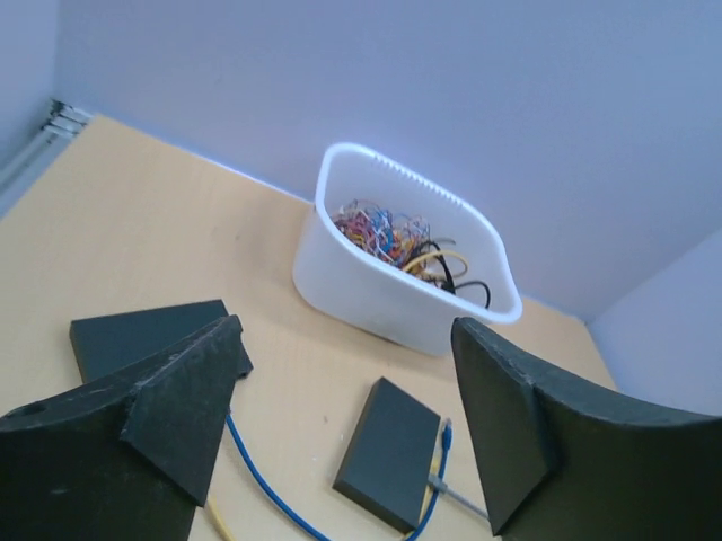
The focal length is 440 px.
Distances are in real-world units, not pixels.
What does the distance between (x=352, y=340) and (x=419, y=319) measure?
0.326ft

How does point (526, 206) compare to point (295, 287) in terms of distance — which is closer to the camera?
point (295, 287)

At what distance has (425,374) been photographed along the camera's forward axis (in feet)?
2.17

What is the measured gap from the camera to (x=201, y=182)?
2.235ft

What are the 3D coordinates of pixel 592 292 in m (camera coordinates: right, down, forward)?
(0.523, 0.036, 1.003)

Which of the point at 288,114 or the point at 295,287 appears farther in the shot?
the point at 288,114

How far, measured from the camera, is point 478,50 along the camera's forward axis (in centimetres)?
61.8

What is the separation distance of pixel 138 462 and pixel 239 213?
0.63 metres

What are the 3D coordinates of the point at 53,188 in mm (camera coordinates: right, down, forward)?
(-381, -108, 535)

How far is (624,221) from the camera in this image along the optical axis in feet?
2.80

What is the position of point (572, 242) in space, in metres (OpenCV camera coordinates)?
(0.422, -0.069, 0.889)

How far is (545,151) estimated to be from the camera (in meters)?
0.74

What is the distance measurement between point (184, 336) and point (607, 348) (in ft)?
3.10

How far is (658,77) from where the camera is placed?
2.146 ft

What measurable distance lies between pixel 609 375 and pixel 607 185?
426 mm

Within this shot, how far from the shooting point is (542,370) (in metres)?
0.10

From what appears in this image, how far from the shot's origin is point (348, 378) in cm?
58.0

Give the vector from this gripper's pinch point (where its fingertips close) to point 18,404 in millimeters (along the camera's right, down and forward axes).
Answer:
(-293, 94, 229)

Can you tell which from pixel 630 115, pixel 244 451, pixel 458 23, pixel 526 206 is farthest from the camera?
pixel 526 206

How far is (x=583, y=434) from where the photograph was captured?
0.06 metres

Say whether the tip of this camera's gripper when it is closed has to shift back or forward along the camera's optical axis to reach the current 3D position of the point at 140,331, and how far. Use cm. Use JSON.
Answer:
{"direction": "forward", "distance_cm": 30.0}

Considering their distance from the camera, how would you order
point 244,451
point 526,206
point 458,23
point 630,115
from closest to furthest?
point 244,451
point 458,23
point 630,115
point 526,206

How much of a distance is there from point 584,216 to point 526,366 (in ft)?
2.80

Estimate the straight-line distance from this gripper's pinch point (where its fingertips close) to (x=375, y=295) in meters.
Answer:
0.43

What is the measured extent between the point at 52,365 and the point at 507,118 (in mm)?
678

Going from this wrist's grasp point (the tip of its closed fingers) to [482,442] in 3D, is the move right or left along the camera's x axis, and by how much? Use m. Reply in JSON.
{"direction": "right", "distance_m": 0.037}
